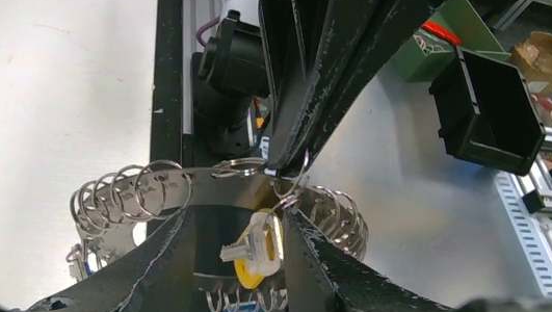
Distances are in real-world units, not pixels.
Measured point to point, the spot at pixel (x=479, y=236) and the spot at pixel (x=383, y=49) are 21 inches apart.
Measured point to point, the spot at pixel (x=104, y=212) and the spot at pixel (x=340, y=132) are 19 inches apart.
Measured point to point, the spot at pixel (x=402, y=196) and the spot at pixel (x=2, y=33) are 21 inches apart.
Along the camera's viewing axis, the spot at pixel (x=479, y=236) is 24 inches out.
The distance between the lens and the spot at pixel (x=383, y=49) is 6 inches.
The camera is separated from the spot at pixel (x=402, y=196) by 24 inches.
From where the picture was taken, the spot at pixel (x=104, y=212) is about 7 inches away.
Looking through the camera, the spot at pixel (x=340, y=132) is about 25 inches away.
